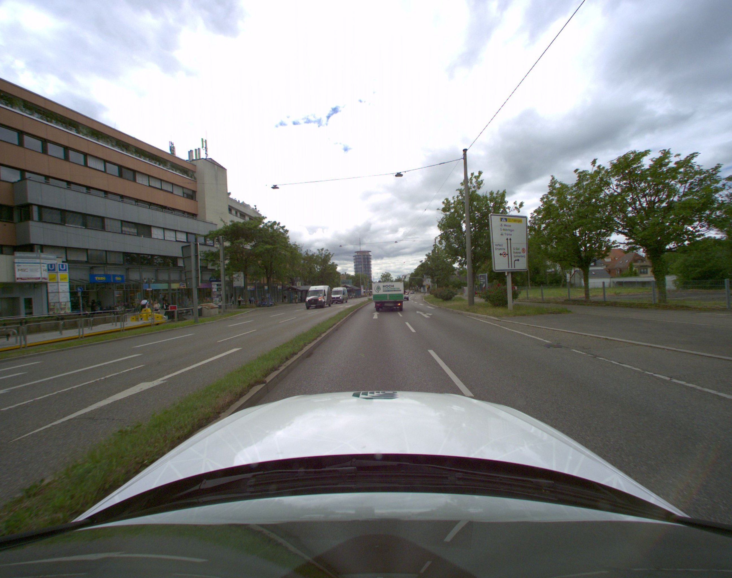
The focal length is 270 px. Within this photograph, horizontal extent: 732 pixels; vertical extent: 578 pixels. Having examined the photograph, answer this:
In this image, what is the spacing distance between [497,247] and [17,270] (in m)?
35.5

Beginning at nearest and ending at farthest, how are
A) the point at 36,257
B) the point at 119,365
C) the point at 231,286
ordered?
the point at 119,365 < the point at 36,257 < the point at 231,286

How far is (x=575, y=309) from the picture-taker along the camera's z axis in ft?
45.4

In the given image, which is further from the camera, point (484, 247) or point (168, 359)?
point (484, 247)

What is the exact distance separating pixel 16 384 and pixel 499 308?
18.3m

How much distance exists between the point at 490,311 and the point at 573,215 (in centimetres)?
717

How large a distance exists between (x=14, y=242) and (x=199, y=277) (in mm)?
24285

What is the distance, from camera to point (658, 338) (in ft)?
22.4

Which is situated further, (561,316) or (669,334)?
(561,316)

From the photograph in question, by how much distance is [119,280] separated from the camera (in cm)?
3003

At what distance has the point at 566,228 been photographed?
595 inches

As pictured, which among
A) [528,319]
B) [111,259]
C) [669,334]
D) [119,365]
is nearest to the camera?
[119,365]

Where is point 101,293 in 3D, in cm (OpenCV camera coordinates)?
(-3205, 69, 3260)

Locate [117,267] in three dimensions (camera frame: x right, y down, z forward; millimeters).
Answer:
(-27927, -2190, 30100)

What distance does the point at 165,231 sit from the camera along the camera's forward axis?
3827cm

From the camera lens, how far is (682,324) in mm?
8184

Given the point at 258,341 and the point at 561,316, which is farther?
the point at 561,316

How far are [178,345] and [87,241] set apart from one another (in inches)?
1280

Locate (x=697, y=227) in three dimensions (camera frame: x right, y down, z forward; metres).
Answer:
(14.85, -2.69, 12.48)

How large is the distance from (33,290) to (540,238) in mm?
41756

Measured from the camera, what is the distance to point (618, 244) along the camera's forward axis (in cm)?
1547

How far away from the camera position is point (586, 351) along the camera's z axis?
21.3 ft

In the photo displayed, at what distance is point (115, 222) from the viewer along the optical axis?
32597 millimetres
